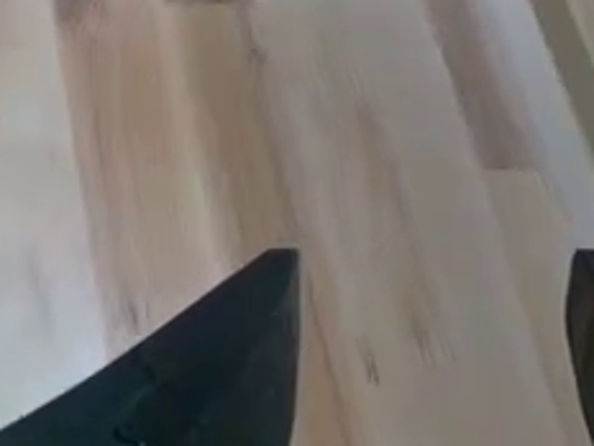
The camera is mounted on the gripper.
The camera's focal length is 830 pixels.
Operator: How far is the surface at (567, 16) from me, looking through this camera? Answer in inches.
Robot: It's about 8.3in away.
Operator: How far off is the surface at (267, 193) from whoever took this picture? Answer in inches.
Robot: Looks like 12.7in.
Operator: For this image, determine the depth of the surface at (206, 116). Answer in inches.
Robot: It's about 12.7in away.
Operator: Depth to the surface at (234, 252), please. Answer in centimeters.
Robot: 31.0cm.
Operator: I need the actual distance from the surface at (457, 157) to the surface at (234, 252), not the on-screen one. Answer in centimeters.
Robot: About 11.9cm, straight-line.
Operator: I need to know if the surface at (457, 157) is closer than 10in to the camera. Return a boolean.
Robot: False
